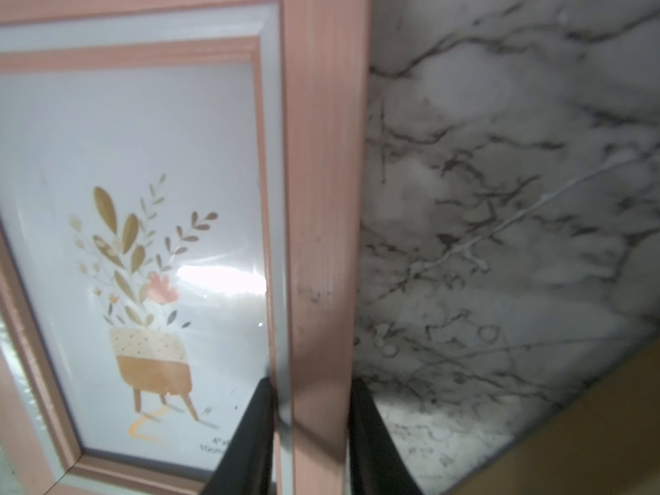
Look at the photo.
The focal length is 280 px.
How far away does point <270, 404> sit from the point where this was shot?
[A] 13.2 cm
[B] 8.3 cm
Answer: [B] 8.3 cm
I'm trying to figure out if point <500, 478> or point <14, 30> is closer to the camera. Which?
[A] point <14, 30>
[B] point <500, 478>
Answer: [A] point <14, 30>
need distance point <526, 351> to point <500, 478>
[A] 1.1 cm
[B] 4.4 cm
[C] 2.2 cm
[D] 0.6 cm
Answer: [B] 4.4 cm
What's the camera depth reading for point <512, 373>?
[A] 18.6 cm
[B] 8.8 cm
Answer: [B] 8.8 cm
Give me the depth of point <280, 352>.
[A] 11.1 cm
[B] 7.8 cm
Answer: [B] 7.8 cm
